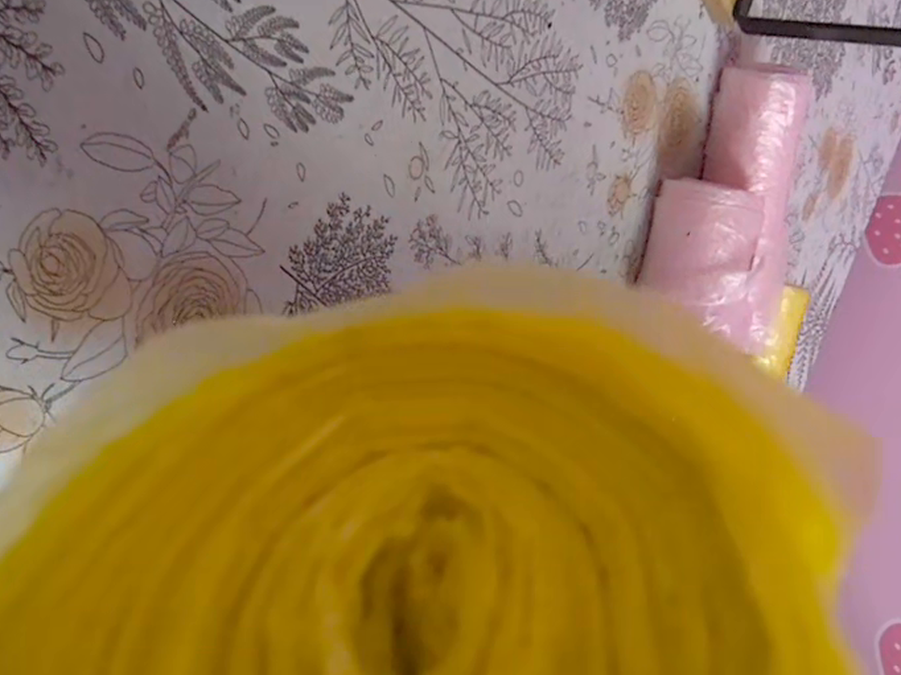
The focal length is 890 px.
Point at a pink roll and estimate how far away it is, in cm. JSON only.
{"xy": [707, 222], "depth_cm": 42.0}
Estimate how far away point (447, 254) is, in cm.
33.4
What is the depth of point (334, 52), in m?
0.27
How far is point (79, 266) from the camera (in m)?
0.23
